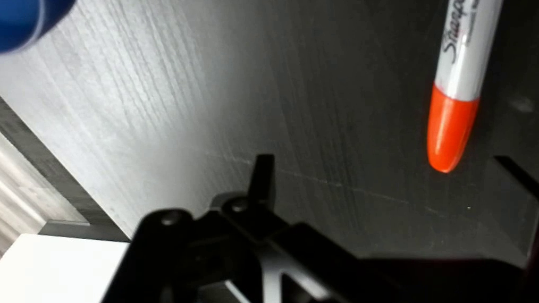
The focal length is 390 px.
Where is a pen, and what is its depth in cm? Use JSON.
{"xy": [466, 44], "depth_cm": 15.2}
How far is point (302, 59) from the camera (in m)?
0.196
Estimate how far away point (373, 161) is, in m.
0.235
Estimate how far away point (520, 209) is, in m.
0.134
